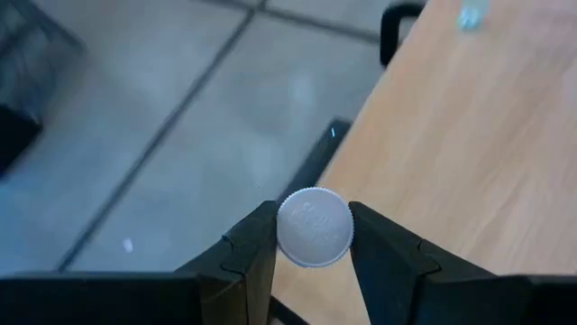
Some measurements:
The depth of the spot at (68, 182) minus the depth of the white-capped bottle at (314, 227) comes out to 1.70 m.
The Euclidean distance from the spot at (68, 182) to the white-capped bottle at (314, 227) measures 2.19 m.
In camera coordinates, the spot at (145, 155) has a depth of 1.68 m.
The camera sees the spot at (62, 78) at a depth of 2.20 m.
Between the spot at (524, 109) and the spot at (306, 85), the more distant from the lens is the spot at (306, 85).
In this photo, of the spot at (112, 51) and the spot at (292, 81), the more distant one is the spot at (112, 51).
